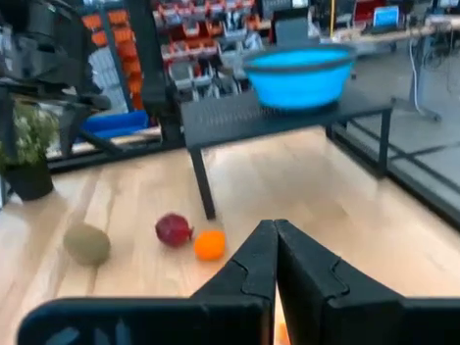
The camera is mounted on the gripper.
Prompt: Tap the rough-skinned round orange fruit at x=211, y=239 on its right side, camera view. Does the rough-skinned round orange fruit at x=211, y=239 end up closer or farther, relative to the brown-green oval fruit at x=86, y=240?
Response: Closer.

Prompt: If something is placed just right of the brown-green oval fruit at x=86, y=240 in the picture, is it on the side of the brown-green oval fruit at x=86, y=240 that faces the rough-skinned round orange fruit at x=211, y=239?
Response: Yes.

